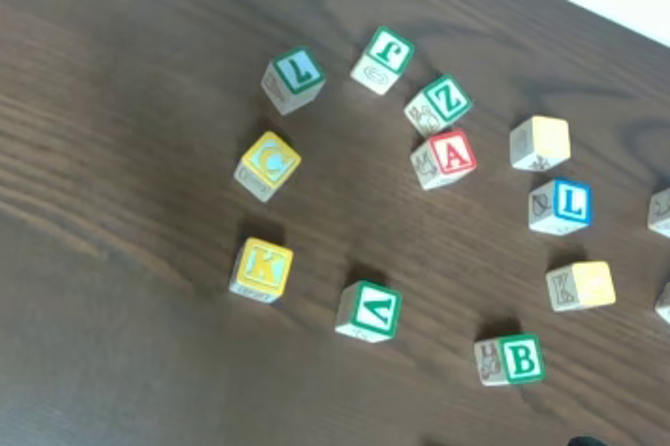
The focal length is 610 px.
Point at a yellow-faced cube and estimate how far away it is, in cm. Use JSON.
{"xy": [262, 258], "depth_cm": 37.9}
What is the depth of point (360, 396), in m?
0.40
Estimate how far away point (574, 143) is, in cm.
48.9
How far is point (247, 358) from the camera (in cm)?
39.3
